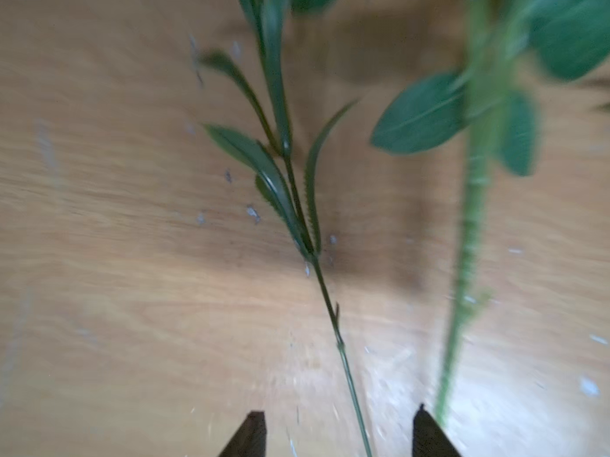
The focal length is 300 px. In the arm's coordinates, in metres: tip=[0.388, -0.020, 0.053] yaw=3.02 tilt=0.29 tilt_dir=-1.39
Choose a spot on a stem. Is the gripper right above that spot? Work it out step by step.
Stem: pixel (332, 314)
Spot straight below the gripper: (341, 352)
Offset right in the picture ≈ -0.004 m
Offset up in the picture ≈ 0.019 m
Picture right, in the arm's axes = (cos(yaw), sin(yaw)) = (cos(3.02), sin(3.02)) = (-0.993, 0.121)
Picture up, in the arm's axes = (-sin(yaw), cos(yaw)) = (-0.121, -0.993)
Move = offset right × picture right + offset up × picture up = -0.004 × (-0.993, 0.121) + 0.019 × (-0.121, -0.993) = (0.002, -0.019) m
Target = tip + move = (0.388, -0.020) + (0.002, -0.019) = (0.390, -0.039) m
Length of the move = √(0.002² + (-0.019)²) = 0.019 m
Lined up (within 0.02 m)? 0.019 < 0.02, so yes
